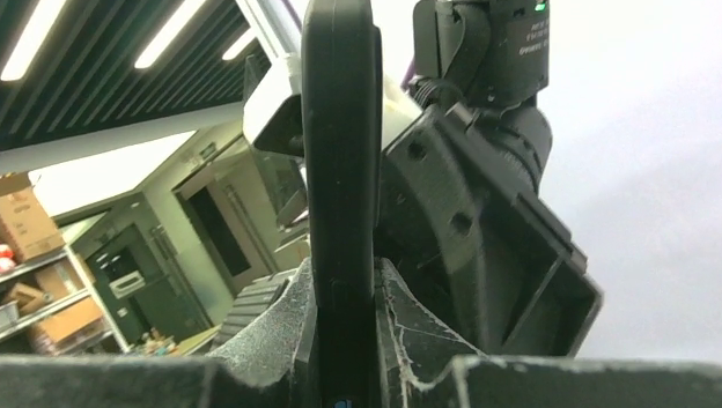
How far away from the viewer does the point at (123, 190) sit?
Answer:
4.90 meters.
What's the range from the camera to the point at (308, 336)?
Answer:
0.09 meters.
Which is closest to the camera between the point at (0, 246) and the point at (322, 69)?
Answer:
The point at (322, 69).
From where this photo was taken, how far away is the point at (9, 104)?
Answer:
3.23 meters.
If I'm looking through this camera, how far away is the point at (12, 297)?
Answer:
2.97 meters.
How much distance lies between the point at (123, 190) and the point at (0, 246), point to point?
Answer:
1.94 meters.
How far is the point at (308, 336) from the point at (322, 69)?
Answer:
0.05 meters.
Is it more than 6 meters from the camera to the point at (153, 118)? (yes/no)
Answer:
No.
